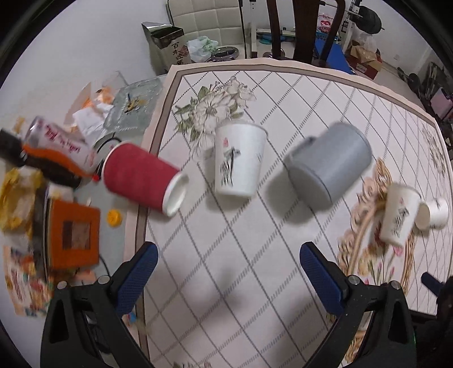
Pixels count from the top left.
Operator: If the image is cropped to the columns between its right edge and the grey cup seen at 324,165's center, is the white paper cup seen at 239,141's center inside the crop? Format: JSON
Robot: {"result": "no"}
Operator: Starting at the white paper cup seen at 239,141 and applying the offset to the grey cup seen at 324,165 twice, on which side of the grey cup seen at 324,165 do you land, right or left? Format: JSON
Robot: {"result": "right"}
